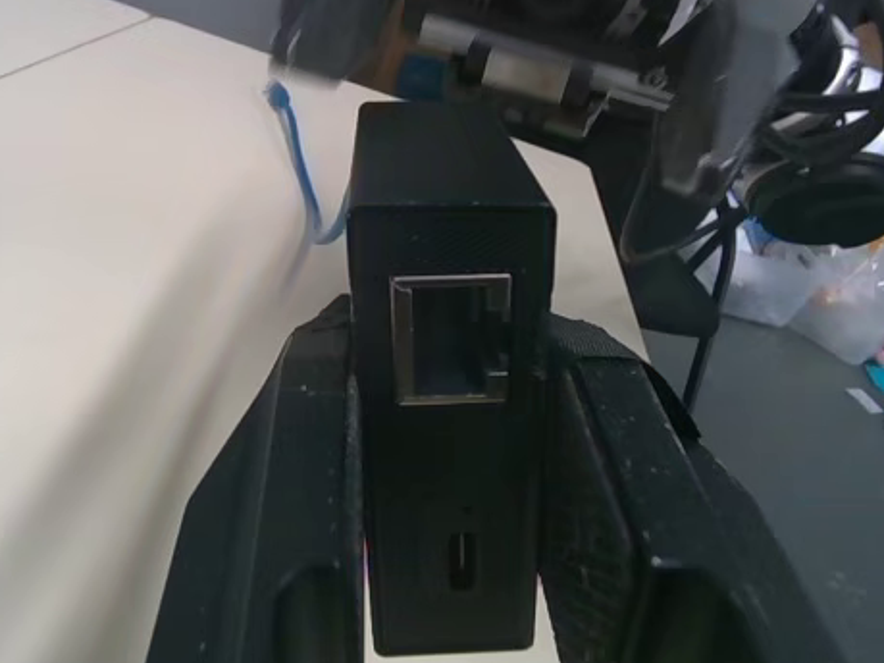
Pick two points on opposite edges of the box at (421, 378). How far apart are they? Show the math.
Physical size ≈ 1.8 cm
Edges: (357, 378), (540, 378)
Size in the image = 540 − 357 = 183 px
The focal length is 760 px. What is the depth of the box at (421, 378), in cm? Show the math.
Depth = focal length × physical size / size in the image = 760 × 1.8 / 183 = 7.5 cm
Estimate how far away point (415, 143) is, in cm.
9.4
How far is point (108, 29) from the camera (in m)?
0.560
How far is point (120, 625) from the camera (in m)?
0.188
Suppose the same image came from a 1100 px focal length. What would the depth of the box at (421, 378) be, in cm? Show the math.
Depth = focal length × physical size / size in the image = 1100 × 1.8 / 183 = 10.8 cm
